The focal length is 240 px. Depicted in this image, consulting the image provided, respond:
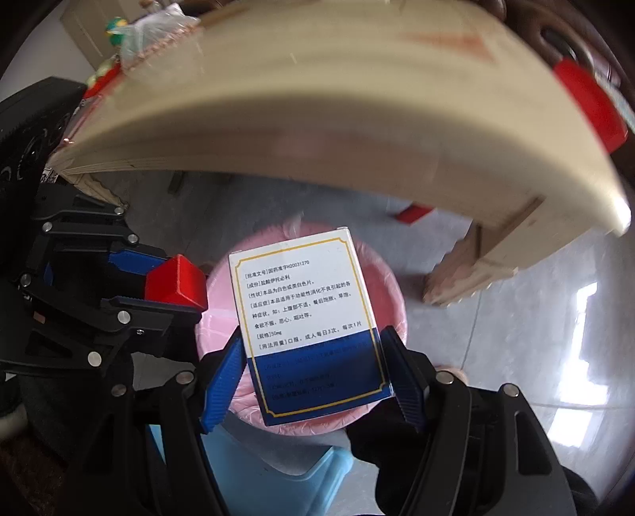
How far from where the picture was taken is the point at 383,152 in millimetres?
138

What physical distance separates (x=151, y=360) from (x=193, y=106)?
2.452 ft

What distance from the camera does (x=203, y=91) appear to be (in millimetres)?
142

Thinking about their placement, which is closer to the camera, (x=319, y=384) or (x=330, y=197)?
(x=319, y=384)

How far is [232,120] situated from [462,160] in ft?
0.515

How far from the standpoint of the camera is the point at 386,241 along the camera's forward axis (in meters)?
0.568

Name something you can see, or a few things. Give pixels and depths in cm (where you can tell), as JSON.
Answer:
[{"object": "pink-lined bin", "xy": [387, 286], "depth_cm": 26.7}, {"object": "grey tiled floor", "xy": [536, 318]}]

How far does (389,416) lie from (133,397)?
35.7 centimetres

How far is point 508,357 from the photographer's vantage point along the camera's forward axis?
0.425 metres

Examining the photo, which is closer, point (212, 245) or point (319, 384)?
point (319, 384)

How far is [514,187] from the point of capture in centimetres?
11.6

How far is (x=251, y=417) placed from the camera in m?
0.242

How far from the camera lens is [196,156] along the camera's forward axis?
0.215 m

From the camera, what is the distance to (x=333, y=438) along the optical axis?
18.00 inches

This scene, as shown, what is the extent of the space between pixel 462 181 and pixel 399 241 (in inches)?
17.17

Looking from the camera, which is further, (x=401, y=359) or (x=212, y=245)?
(x=212, y=245)

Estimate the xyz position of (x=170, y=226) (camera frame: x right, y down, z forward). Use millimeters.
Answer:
(-483, -139, 711)

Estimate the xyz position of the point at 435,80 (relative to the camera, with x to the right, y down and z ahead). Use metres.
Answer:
(0.077, -0.119, 0.106)
